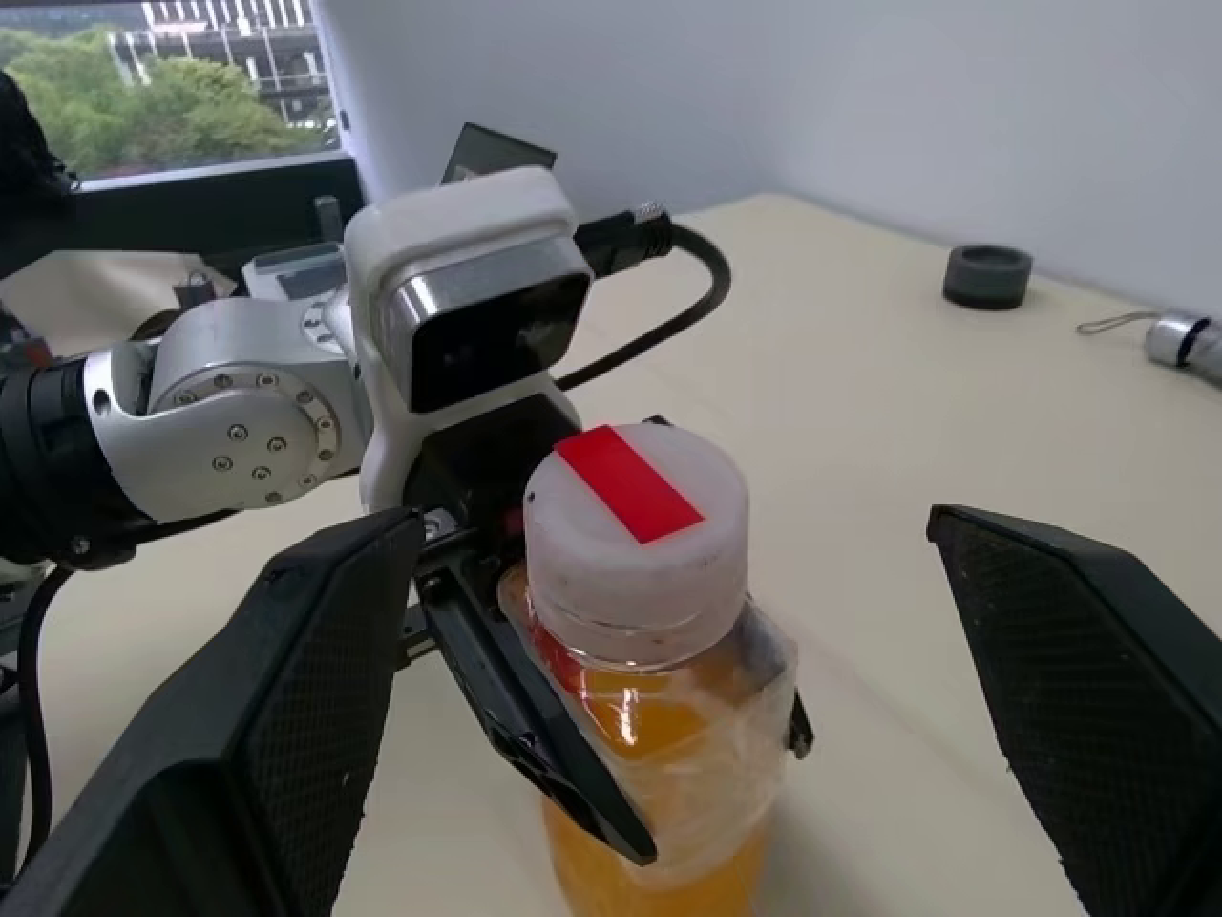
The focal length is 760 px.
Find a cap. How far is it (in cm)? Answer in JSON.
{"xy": [634, 509], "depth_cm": 13.1}
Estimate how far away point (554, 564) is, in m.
0.13
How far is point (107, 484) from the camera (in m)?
0.24
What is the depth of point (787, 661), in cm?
15.2
